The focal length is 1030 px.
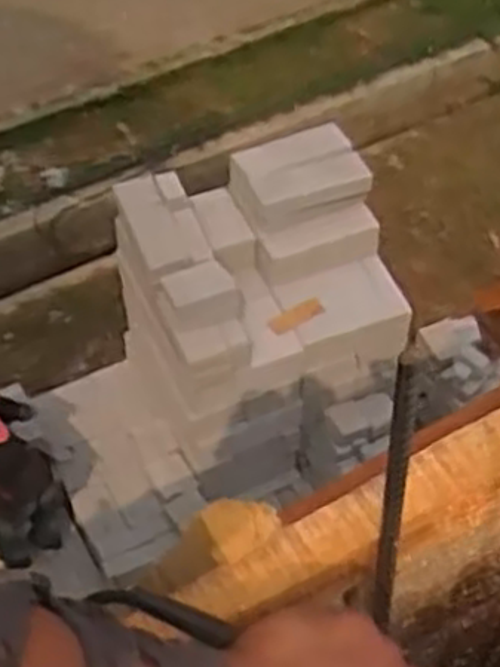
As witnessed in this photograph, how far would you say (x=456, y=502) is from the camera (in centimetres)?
60.2

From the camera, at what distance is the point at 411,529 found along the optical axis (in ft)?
1.977

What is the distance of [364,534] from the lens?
0.590m

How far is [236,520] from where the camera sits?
579 mm

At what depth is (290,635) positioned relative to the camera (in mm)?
431

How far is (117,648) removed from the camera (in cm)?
37.2

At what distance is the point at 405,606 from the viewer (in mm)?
685

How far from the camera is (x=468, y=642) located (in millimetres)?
709

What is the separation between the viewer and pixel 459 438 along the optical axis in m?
0.633
